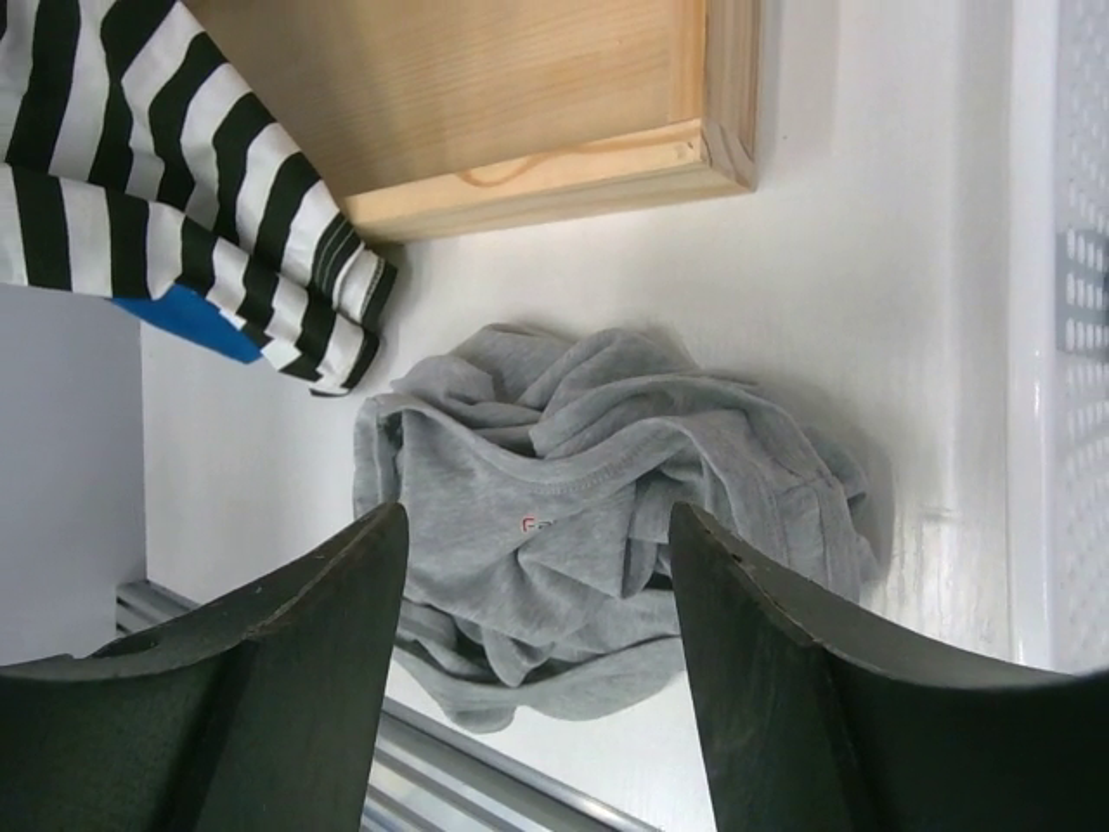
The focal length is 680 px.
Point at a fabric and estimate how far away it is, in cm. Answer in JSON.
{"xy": [538, 455], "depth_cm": 28.6}
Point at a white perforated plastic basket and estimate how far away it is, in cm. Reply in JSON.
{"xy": [1061, 39], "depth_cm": 22.1}
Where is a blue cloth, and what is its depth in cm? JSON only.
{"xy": [182, 312], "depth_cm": 49.4}
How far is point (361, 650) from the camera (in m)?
0.110
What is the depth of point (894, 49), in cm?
25.0
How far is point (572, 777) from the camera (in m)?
0.361
